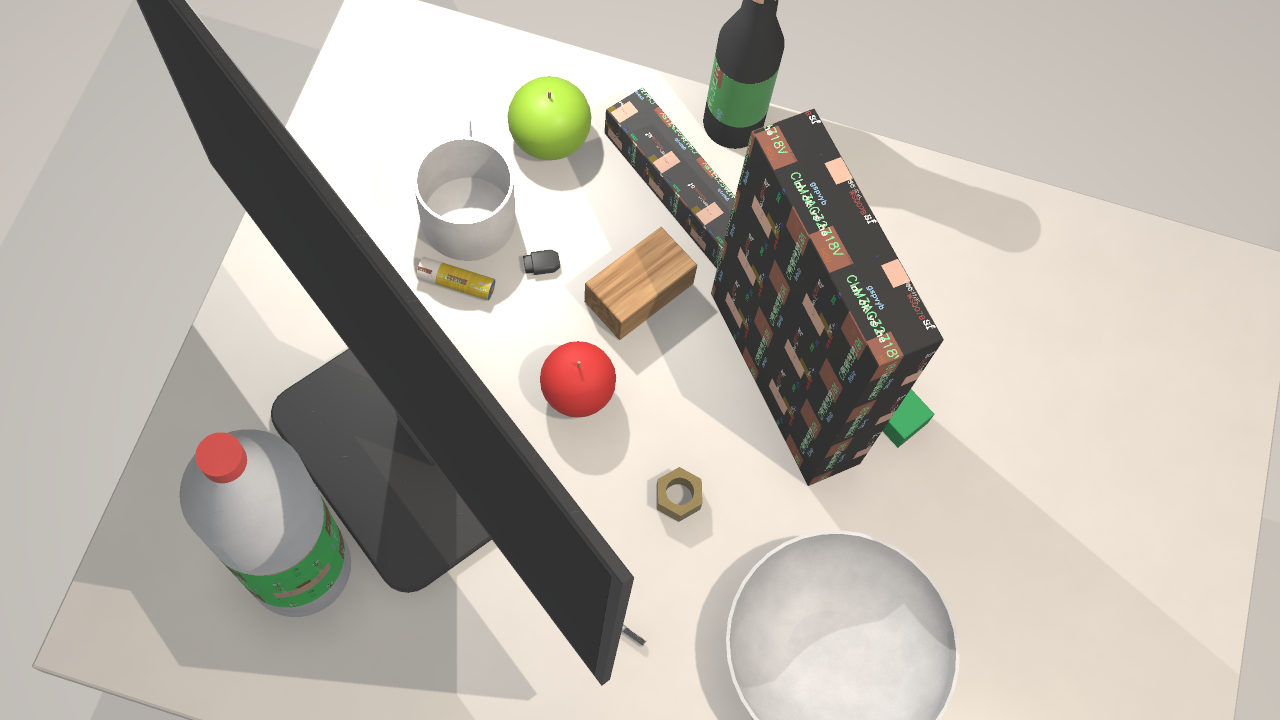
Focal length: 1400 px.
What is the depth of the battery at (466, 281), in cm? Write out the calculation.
Actual size ≈ 7.3 cm
Opposite edges: (418, 266), (493, 290)
Apparent size = √((493 − 418)² + (290 − 266)²) = 79 px
Distance from the camera = focal length × actual size / apparent size = 1400 × 7.3 / 79 = 129.4 cm
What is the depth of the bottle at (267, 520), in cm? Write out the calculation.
Actual size ≈ 8.9 cm
Opposite edges: (222, 562), (312, 480)
Apparent size = √((312 − 222)² + (562 − 480)²) = 122 px
Distance from the camera = focal length × actual size / apparent size = 1400 × 8.9 / 122 = 102.1 cm
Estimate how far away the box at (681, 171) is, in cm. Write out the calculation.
Actual size ≈ 5.6 cm
Opposite edges: (655, 194), (700, 156)
Apparent size = √((700 − 655)² + (194 − 156)²) = 59 px
Distance from the camera = focal length × actual size / apparent size = 1400 × 5.6 / 59 = 132.9 cm
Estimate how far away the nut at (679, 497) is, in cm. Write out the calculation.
Actual size ≈ 4.8 cm
Opposite edges: (679, 467), (679, 521)
Apparent size = 521 − 467 = 54 px
Distance from the camera = focal length × actual size / apparent size = 1400 × 4.8 / 54 = 124.4 cm
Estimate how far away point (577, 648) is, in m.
1.048
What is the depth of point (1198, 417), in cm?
129.9
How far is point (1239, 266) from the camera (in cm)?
136.0
